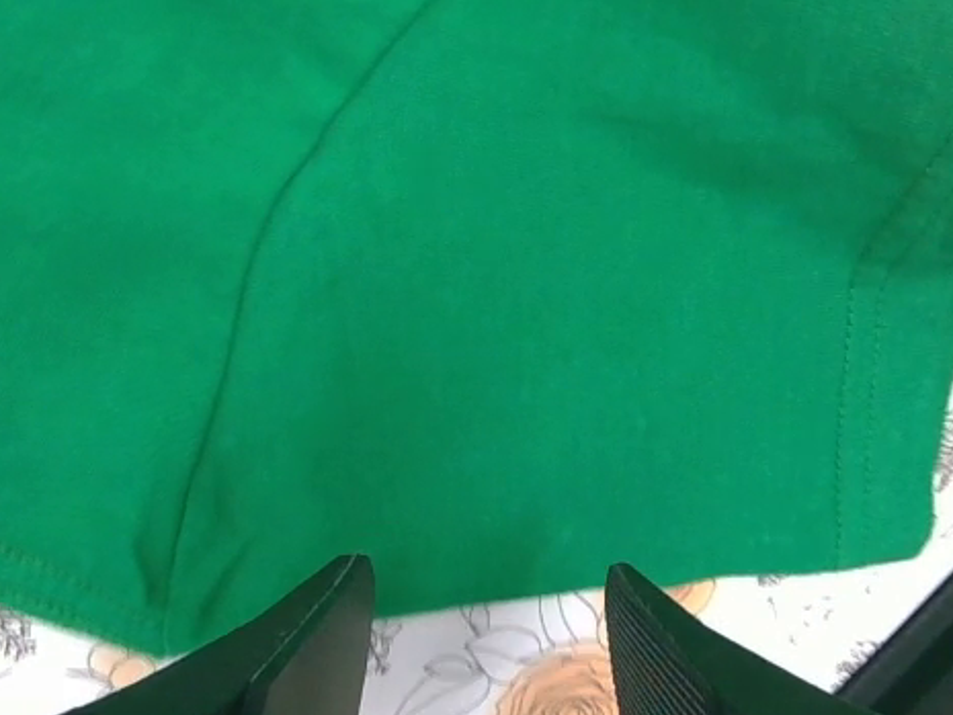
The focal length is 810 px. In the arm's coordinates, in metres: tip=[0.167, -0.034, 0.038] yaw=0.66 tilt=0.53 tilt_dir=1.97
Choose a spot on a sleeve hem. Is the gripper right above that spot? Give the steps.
Sleeve hem: pixel (894, 421)
Going straight down, the gripper lands at: (465, 516)
Offset right in the image: about 0.096 m
Offset up in the image: about 0.019 m
Image right, in the arm's axes = (cos(yaw), sin(yaw)) = (cos(0.66), sin(0.66)) = (0.790, 0.613)
Image up, in the arm's axes = (-sin(yaw), cos(yaw)) = (-0.613, 0.790)
Move = offset right * image right + offset up * image up = 0.096 * (0.790, 0.613) + 0.019 * (-0.613, 0.790) = (0.064, 0.074) m
Target = tip + move = (0.167, -0.034) + (0.064, 0.074) = (0.231, 0.040) m
Length of the move = sqrt(0.064^2 + 0.074^2) = 0.098 m
Lined up (within 0.02 m)? 0.098 >= 0.02, so no
